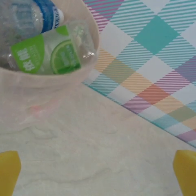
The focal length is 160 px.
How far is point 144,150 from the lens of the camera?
0.642m

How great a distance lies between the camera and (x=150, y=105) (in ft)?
2.229

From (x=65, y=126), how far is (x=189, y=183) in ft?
1.486

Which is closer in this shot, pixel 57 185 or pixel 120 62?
pixel 57 185

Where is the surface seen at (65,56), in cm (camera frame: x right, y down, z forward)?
(-3.9, -5.1, 19.7)

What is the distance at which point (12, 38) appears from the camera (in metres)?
0.211

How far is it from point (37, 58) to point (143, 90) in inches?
19.68

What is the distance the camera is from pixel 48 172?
41.8cm

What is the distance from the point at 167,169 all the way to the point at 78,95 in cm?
47.4

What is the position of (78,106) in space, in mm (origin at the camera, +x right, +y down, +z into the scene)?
(-69, 28, 570)

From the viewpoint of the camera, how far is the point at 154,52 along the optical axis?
49.1cm

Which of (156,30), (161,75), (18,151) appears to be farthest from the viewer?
(161,75)

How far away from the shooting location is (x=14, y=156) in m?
0.087

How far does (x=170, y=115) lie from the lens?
712 mm

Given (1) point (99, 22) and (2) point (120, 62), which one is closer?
(1) point (99, 22)

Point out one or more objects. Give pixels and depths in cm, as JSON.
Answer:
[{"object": "green-labelled bottle", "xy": [49, 53], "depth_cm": 19.2}, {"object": "blue-labelled bottle", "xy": [28, 16], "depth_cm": 22.1}]

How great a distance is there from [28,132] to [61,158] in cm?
11.8

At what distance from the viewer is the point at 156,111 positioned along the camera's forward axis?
70.1 centimetres
